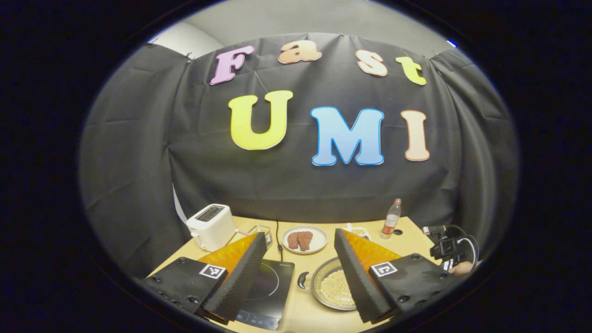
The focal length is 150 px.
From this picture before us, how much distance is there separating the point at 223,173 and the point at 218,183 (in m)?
0.088

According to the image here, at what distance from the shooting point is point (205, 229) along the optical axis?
48.0cm

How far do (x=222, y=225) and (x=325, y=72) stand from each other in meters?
1.046

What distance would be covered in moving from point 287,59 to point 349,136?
633 millimetres

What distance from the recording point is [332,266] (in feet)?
1.307

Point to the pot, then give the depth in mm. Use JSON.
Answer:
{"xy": [319, 277], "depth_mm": 355}

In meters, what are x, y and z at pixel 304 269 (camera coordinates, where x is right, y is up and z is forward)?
(0.034, -0.453, 0.459)

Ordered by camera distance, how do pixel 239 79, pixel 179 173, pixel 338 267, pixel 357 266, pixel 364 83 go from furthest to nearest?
pixel 179 173, pixel 239 79, pixel 364 83, pixel 338 267, pixel 357 266

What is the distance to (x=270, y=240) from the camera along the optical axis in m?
0.625

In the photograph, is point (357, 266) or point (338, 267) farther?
point (338, 267)

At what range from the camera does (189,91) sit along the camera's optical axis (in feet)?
2.292

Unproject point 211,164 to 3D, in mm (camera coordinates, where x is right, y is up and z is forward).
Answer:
(-509, 33, 787)

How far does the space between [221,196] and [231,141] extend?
0.402 metres

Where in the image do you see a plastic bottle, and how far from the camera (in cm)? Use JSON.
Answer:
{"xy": [391, 218], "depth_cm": 54.1}

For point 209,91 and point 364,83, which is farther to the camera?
point 209,91

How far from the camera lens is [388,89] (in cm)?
60.6

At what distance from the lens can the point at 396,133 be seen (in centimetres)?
64.7

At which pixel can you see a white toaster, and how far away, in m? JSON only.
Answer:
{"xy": [210, 226], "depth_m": 0.505}

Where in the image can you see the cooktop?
(270, 287)

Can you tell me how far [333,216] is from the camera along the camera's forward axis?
792mm

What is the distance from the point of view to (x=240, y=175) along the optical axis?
2.603 feet
